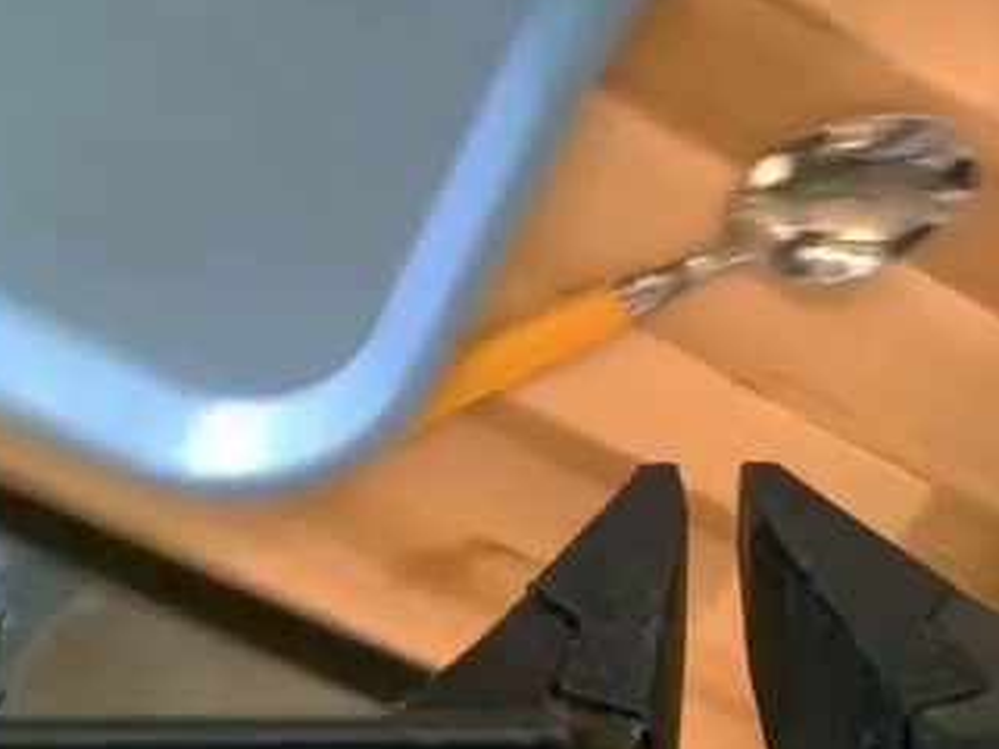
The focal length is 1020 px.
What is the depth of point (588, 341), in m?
0.28
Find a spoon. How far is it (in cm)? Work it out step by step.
Pixel: (844, 198)
Opposite edges: (435, 390), (963, 147)
Span in the image = √((963 - 435)² + (390 - 147)²) = 581 px
Physical span ≈ 16.0 cm
Distance from the camera = focal length × physical span / span in the image = 1020 × 16.0 / 581 = 28.1 cm
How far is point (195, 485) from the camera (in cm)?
29.0
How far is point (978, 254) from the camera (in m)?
0.28
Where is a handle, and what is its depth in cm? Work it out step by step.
Pixel: (566, 329)
Opposite edges: (434, 391), (622, 300)
Span in the image = √((622 - 434)² + (391 - 300)²) = 209 px
Physical span ≈ 5.9 cm
Distance from the camera = focal length × physical span / span in the image = 1020 × 5.9 / 209 = 28.8 cm
